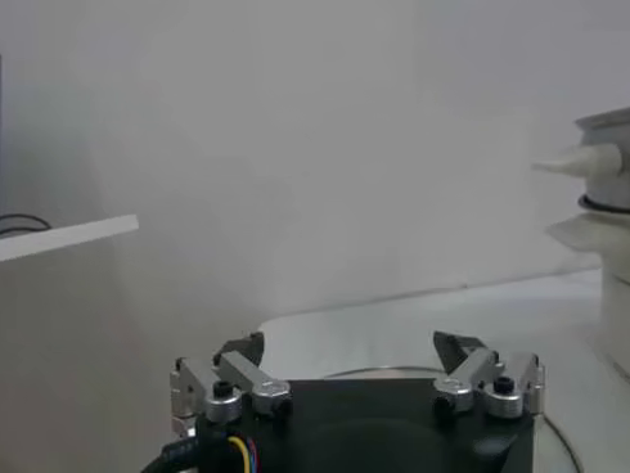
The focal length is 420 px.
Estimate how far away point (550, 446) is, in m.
0.295
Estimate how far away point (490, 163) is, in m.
0.631
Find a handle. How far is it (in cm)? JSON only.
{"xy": [594, 161], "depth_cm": 30.8}
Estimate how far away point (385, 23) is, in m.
0.611
